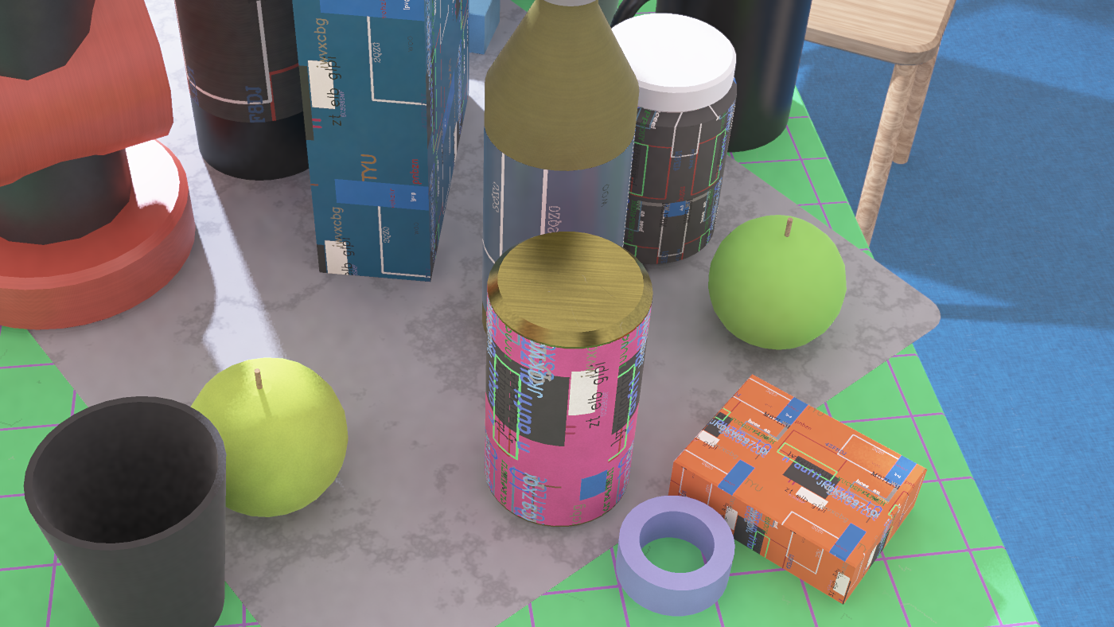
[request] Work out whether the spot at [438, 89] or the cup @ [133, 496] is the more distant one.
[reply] the spot at [438, 89]
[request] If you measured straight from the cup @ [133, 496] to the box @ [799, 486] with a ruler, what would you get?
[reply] 0.280 metres
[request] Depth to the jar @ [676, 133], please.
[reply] 0.682 metres
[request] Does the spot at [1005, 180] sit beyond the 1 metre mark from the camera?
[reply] yes
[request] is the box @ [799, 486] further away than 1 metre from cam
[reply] no
